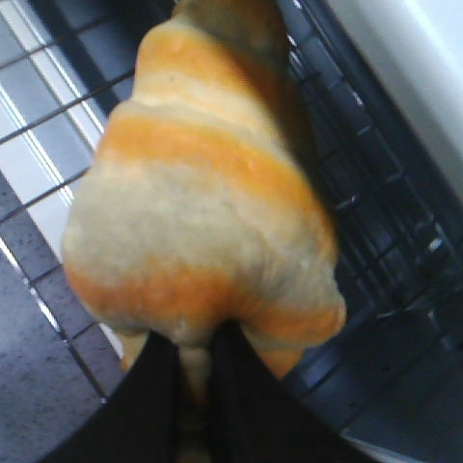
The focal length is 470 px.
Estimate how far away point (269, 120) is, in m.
0.131
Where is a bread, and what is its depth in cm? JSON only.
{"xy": [200, 229], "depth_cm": 11.2}
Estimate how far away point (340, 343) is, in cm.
22.4
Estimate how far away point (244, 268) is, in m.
0.111
